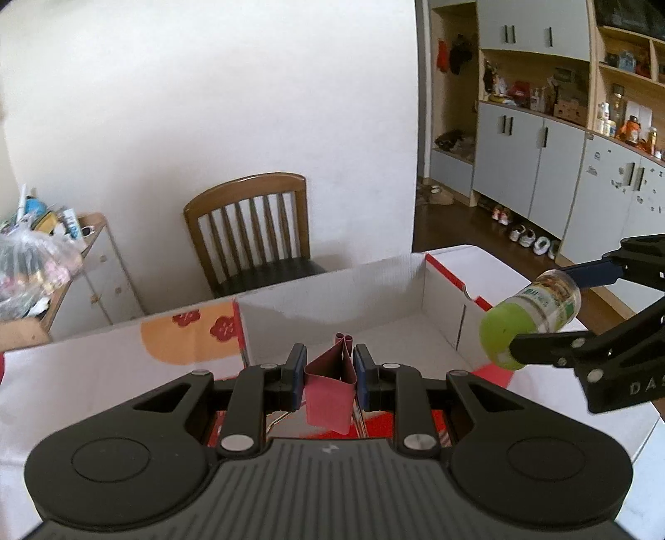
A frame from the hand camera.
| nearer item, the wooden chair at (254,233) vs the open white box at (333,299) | open white box |
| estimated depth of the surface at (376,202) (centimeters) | 130.9 |
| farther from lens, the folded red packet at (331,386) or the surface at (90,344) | surface at (90,344) |
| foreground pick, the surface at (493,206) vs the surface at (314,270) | surface at (314,270) |
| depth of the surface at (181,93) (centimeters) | 80.7 |
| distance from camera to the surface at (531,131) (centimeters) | 166.1 |
